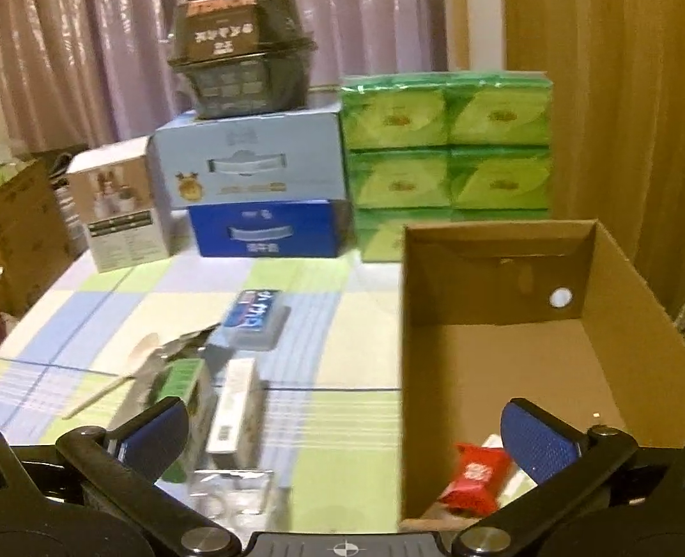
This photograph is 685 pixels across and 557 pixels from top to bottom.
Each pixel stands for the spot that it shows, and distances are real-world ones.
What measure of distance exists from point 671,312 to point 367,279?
2.528ft

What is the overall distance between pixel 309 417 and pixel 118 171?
47.1cm

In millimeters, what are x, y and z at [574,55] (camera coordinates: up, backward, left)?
(369, -662, -381)

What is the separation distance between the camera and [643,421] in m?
0.339

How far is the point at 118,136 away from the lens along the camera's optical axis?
1632mm

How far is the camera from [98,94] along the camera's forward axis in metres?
1.523

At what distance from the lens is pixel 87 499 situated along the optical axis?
0.230 ft

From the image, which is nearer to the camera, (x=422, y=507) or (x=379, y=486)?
(x=422, y=507)

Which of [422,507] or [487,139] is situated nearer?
[422,507]

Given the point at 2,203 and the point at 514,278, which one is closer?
the point at 514,278

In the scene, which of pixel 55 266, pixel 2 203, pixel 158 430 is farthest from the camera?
pixel 55 266

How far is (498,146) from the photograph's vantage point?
1.805 feet

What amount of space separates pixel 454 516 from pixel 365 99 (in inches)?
18.24

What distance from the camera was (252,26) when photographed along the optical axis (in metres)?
0.539

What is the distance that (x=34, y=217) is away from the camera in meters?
1.281

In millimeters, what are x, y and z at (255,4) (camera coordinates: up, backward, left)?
(346, -528, 109)

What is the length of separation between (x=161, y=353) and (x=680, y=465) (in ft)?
1.525

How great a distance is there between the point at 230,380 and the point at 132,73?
1.515 metres

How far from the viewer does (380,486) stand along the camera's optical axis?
370 mm

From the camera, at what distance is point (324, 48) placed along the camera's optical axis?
1458mm

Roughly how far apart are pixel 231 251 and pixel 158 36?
119.2 centimetres

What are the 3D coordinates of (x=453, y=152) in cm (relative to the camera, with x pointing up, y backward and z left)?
(15.5, -56.6, -13.6)

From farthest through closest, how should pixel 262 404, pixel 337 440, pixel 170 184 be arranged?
pixel 170 184, pixel 262 404, pixel 337 440
